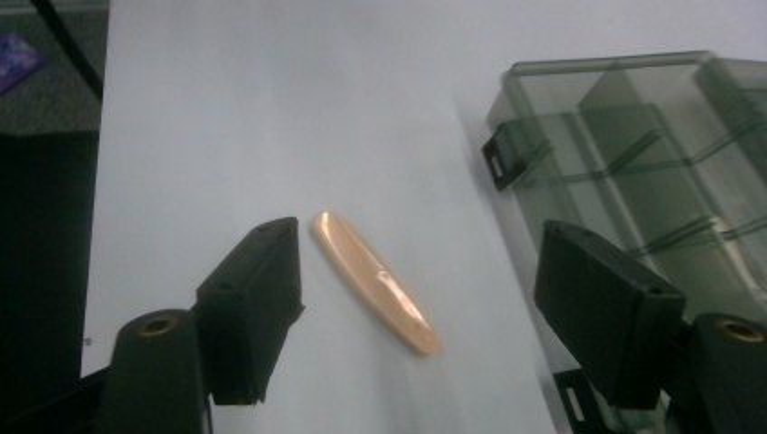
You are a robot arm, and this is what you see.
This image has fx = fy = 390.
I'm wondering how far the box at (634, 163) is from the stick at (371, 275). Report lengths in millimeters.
150mm
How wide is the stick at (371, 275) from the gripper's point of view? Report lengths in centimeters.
1.6cm
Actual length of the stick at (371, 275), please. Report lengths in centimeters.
7.9cm
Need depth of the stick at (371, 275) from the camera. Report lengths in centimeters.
17.6cm
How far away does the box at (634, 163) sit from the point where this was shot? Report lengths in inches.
8.1in
